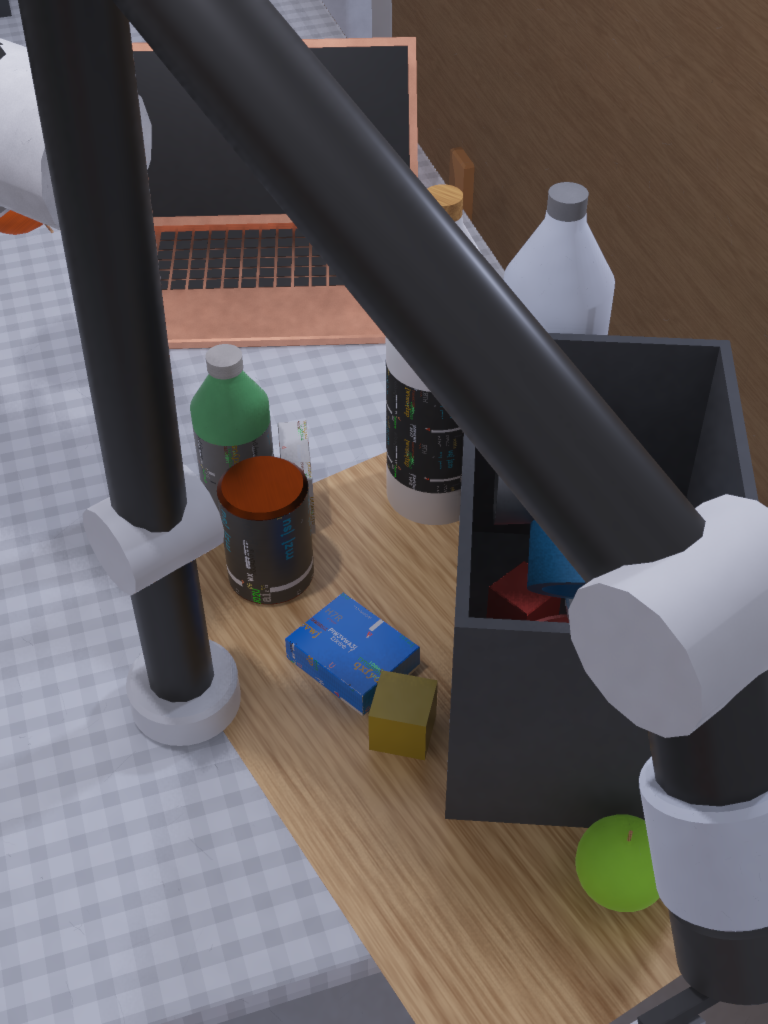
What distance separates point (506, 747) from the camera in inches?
35.11

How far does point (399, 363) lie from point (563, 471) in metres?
0.588

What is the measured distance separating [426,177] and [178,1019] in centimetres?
105.5

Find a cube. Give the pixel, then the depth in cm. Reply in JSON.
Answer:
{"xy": [402, 715], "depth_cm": 97.4}

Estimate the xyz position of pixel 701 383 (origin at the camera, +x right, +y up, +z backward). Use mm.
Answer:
(249, 101, -1026)

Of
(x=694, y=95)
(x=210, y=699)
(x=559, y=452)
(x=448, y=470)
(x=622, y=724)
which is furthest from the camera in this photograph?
(x=694, y=95)

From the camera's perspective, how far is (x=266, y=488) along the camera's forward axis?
105.0 cm

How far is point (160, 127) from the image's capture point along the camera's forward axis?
1468mm

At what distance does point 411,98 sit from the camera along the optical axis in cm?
146.8

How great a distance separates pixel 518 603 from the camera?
104.9cm

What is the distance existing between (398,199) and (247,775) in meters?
0.592

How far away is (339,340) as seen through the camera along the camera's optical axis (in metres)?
1.353

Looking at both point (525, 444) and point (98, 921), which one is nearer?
point (525, 444)

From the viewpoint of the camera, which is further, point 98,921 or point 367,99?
point 367,99

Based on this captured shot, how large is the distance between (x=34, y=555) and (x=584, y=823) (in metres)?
0.530

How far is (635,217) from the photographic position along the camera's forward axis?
1.657 meters

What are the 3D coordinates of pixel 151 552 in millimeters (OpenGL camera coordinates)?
(-153, -27, -861)

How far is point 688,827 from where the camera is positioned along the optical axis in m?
0.502

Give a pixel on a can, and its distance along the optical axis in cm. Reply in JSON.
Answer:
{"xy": [266, 529], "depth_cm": 103.9}
